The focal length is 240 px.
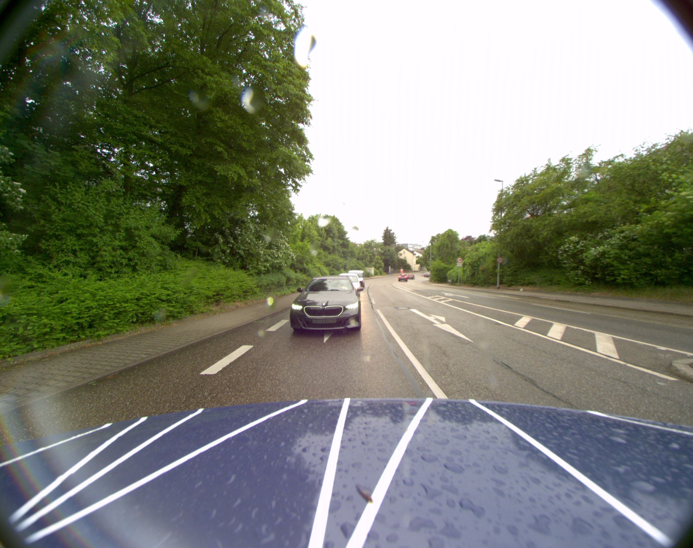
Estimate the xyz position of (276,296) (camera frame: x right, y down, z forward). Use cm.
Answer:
(-413, 115, 1402)

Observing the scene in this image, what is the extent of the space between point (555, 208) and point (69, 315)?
89.0 ft

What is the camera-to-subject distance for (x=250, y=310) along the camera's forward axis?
10.3 m

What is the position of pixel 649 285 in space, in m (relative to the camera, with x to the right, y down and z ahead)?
(15.62, 0.44, 12.61)

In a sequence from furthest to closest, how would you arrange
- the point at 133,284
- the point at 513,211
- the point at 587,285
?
the point at 513,211 → the point at 587,285 → the point at 133,284

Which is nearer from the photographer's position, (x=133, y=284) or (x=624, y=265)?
(x=133, y=284)

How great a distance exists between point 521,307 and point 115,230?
1611 cm

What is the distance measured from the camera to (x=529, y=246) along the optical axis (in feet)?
62.0

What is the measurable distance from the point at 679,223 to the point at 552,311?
6033mm

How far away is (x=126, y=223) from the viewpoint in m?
6.49

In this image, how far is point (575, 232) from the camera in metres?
15.5

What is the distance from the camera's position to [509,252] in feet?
74.3

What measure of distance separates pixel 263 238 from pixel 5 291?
31.3ft

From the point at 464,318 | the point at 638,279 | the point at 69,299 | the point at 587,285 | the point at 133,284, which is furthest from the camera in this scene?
the point at 587,285

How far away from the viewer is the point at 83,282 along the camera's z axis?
577cm

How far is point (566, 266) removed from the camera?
52.0ft

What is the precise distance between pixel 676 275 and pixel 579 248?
4.16m

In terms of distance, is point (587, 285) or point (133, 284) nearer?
point (133, 284)

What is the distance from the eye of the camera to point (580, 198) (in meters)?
15.5

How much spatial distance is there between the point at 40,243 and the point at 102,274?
1244 millimetres

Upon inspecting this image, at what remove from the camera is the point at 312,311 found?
19.9 ft

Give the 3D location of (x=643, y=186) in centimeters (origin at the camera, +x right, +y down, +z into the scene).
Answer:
(1451, -439, 1194)

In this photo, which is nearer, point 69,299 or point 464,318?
point 69,299
